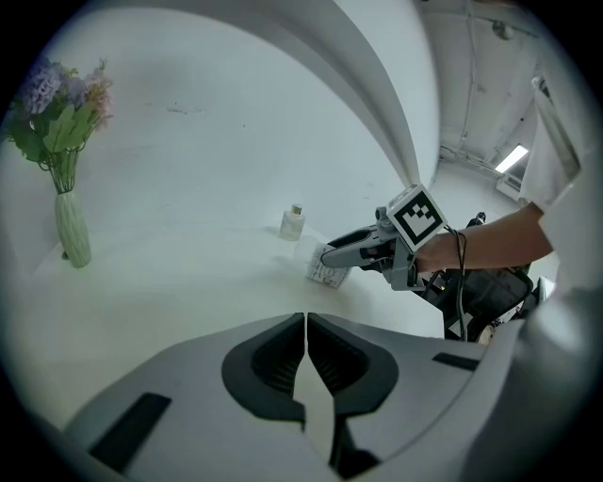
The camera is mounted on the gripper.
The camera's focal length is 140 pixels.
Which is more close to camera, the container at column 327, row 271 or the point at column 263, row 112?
The container at column 327, row 271, I think.
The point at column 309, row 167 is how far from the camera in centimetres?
Somewhere near 52.1 cm.
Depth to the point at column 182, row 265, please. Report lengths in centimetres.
The depth is 20.9 cm.
